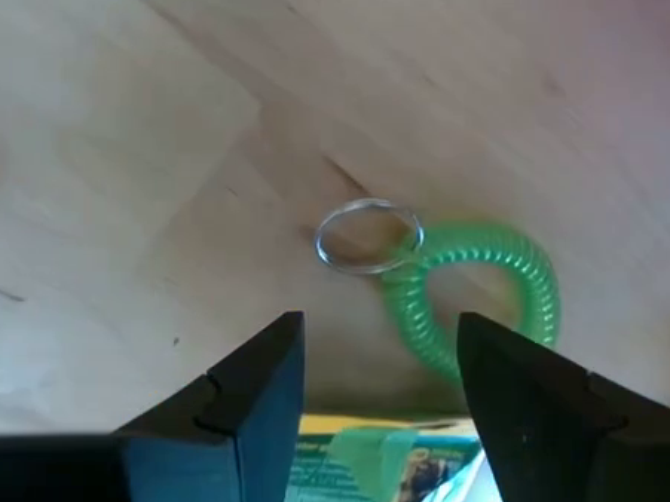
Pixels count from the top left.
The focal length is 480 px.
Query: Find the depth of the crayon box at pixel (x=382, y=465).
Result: 13.1 cm
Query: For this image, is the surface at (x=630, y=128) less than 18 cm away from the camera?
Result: Yes
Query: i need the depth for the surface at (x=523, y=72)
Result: 10.6 cm
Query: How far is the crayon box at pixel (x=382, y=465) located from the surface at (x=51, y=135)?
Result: 11.2 cm
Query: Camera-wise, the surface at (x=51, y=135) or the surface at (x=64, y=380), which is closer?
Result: The surface at (x=51, y=135)
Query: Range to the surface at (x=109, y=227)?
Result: 10.3 cm
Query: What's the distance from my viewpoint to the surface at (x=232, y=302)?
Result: 11.7 cm
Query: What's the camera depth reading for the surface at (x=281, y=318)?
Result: 9.8 cm
